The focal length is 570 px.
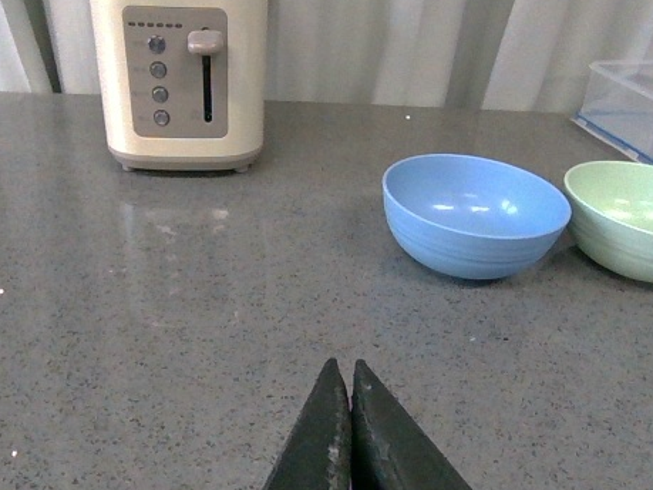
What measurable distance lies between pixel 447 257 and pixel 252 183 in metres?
0.227

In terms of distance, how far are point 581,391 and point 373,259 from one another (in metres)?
0.168

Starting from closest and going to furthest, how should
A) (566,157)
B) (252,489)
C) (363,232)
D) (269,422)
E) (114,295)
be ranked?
(252,489) < (269,422) < (114,295) < (363,232) < (566,157)

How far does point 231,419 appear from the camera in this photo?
29.3 cm

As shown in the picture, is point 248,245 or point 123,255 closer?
point 123,255

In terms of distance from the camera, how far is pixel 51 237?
43.0cm

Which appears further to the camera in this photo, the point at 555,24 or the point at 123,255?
the point at 555,24

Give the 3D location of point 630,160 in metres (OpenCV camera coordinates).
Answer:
(0.350, -0.097, 0.681)

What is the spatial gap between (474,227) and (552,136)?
1.096 ft

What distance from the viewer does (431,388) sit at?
0.328m

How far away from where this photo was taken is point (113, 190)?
0.506 meters

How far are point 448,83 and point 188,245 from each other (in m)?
0.500

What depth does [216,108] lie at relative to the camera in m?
0.500

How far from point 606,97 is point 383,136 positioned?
0.955ft

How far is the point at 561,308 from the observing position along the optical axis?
40.8 centimetres

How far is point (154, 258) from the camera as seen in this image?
41.6cm

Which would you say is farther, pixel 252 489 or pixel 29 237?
pixel 29 237

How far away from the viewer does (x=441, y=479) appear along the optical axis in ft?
0.233

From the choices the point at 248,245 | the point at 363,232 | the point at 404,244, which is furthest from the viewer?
the point at 363,232

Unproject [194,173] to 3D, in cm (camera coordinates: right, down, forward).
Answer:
(-13.0, -7.0, 55.1)

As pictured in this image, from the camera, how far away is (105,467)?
25.9cm

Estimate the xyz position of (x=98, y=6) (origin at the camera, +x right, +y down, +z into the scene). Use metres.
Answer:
(-0.186, -0.195, 0.455)

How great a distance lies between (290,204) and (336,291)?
135 mm
